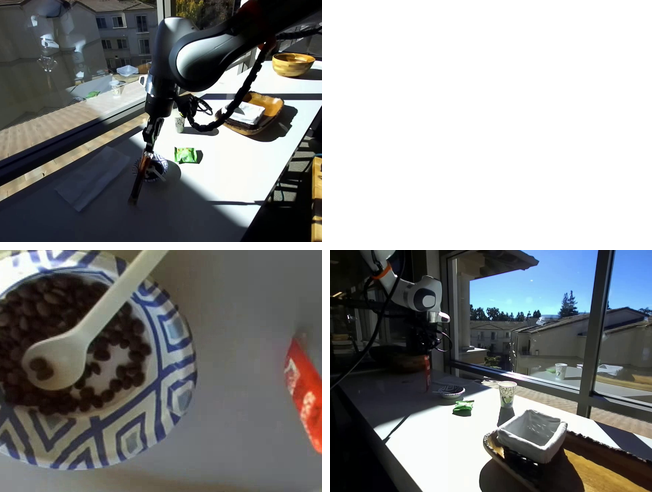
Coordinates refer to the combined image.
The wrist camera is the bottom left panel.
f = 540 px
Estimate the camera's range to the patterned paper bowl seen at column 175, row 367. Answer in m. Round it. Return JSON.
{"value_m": 0.37}
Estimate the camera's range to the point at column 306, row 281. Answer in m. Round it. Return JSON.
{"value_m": 0.37}
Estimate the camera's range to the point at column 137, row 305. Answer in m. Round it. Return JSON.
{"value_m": 0.37}
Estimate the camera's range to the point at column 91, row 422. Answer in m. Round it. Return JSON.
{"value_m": 0.40}
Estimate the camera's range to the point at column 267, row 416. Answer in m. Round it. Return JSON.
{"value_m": 0.42}
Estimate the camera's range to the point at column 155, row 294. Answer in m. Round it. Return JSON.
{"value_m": 0.34}
